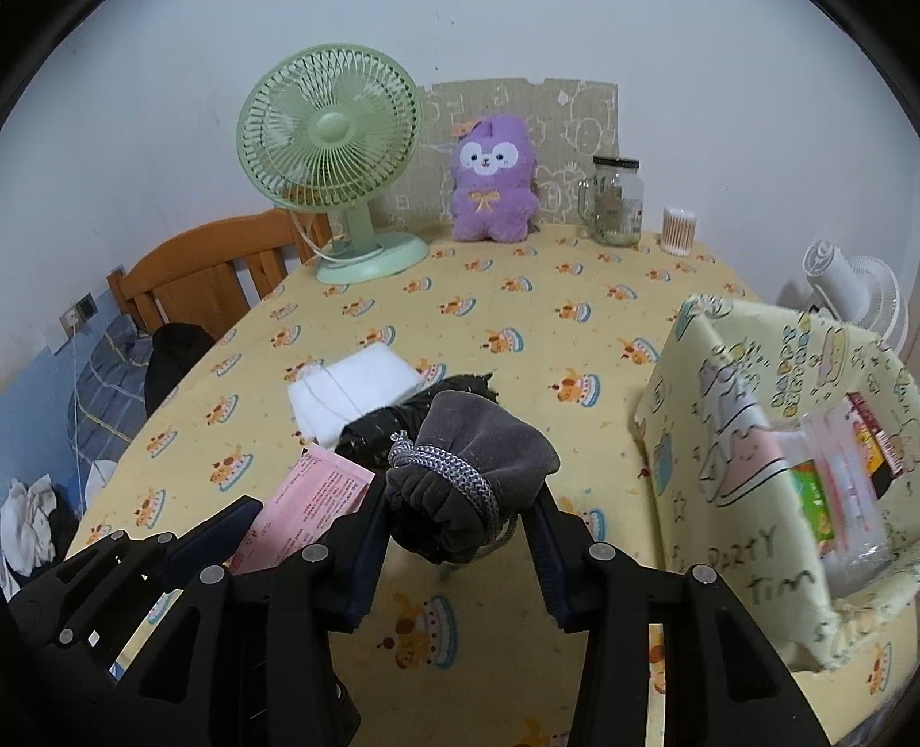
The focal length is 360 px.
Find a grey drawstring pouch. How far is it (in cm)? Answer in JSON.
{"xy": [474, 468], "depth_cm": 9.9}
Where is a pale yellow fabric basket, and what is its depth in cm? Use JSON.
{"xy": [742, 522], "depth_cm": 7.5}
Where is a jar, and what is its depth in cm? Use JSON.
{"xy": [611, 195], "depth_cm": 41.7}
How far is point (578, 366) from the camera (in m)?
0.262
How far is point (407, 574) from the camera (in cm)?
15.7
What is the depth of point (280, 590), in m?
0.060
